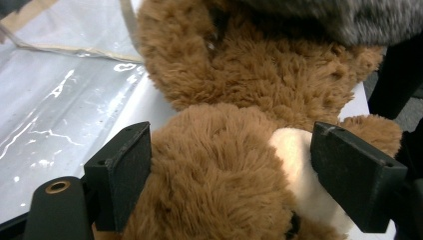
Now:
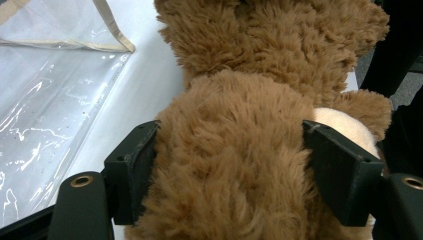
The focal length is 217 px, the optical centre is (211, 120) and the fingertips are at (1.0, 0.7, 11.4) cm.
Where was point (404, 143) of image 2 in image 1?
[412, 169]
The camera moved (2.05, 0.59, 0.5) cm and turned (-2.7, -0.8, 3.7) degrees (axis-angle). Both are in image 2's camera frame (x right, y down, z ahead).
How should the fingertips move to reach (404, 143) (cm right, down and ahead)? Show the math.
In image 1: (412, 169)
Lens distortion: small
Corrected for the turn = (412, 169) rotated by (2.7, 0.8, -3.7) degrees = (418, 146)
Shift in x = 418 - 404 = 14 px
Pixels from centre = 418 - 211 = 207 px
Depth = (focal length · move right - pixels from centre · move ahead) / shift = (217 · 2.05 - 207 · 0.5) / 14 = (444.85 - 103.5) / 14 = 341.35 / 14 = 24.4 cm
Right of the camera ≈ 21.9 cm
Down from the camera ≈ 2.6 cm
From the fingertips = (right, down, depth) - fingertips = (21.9, 2.6, 24.4) - (1.0, 0.7, 11.4) = (20.9, 1.9, 13.0) cm
Between the fingers? no
